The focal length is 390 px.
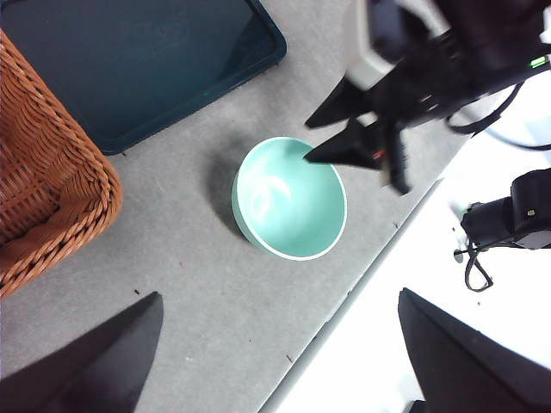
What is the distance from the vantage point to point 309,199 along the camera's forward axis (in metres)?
0.421

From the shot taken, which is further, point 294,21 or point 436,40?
point 294,21

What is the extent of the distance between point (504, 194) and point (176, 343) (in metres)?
0.561

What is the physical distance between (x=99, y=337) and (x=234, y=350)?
0.938ft

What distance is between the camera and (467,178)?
23.63 inches

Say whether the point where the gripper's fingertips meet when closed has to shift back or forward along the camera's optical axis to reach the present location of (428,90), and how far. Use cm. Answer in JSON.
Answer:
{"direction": "forward", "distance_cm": 16.2}

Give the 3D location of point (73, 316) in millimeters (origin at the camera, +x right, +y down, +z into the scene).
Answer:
(-162, 85, 305)

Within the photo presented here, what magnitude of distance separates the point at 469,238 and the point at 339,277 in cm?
22.6

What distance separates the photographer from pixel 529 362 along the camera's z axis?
7.9 centimetres

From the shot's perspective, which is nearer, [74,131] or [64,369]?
[64,369]

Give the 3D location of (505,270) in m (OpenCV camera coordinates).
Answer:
(0.329, 0.094, 0.579)

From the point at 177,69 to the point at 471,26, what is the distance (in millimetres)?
272

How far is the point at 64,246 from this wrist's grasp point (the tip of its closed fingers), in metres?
0.199

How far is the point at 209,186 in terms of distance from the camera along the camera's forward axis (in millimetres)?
387

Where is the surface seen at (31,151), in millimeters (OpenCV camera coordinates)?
(-190, -42, 298)

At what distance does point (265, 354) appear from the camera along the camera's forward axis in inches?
14.68

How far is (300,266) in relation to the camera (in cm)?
41.7

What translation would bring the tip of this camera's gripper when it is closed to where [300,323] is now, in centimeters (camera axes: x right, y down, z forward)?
(1.8, 9.0, 27.6)

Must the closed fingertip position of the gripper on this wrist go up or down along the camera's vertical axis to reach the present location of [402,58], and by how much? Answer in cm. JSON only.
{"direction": "up", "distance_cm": 13.3}

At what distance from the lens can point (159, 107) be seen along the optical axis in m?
0.378

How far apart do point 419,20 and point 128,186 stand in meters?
0.268

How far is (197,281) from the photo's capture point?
358 mm

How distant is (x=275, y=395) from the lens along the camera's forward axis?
0.369m

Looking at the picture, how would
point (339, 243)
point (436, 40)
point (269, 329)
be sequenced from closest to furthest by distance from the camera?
point (436, 40) < point (269, 329) < point (339, 243)

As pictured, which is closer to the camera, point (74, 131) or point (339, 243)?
point (74, 131)

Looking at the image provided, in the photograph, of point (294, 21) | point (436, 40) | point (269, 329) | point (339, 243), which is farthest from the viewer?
point (294, 21)

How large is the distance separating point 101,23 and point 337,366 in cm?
40.9
